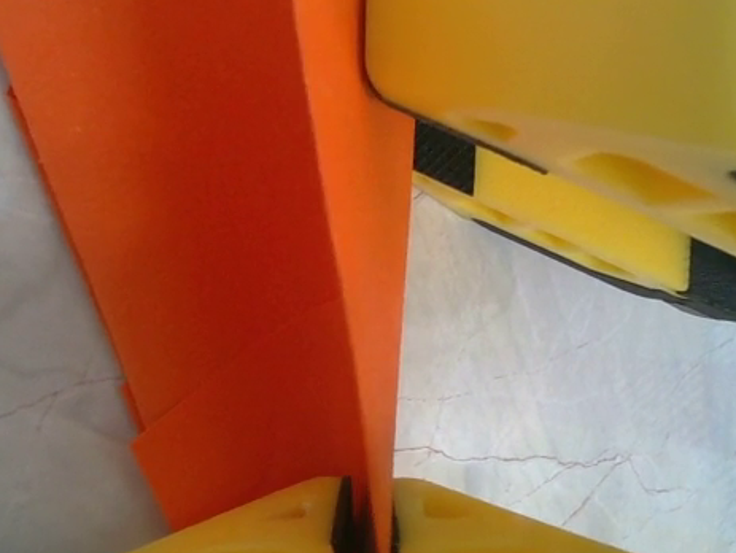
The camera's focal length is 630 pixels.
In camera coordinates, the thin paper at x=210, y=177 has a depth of 3.2 in.
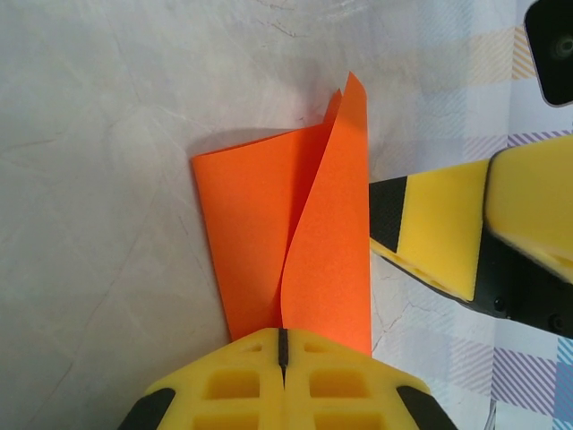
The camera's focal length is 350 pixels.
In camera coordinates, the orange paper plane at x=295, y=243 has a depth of 3.9 in.
